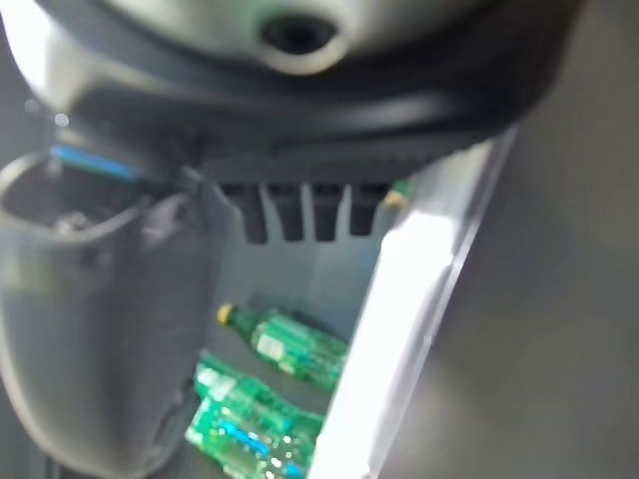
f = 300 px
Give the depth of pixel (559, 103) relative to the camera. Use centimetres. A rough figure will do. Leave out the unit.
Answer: 26
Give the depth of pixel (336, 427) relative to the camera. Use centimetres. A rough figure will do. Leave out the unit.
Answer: 16
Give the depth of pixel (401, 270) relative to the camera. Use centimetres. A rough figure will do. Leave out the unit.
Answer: 13
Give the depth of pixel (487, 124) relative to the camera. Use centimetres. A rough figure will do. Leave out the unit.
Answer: 5
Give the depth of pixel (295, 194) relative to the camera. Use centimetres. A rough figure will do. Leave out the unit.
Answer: 15
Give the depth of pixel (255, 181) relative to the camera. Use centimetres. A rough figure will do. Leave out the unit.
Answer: 9
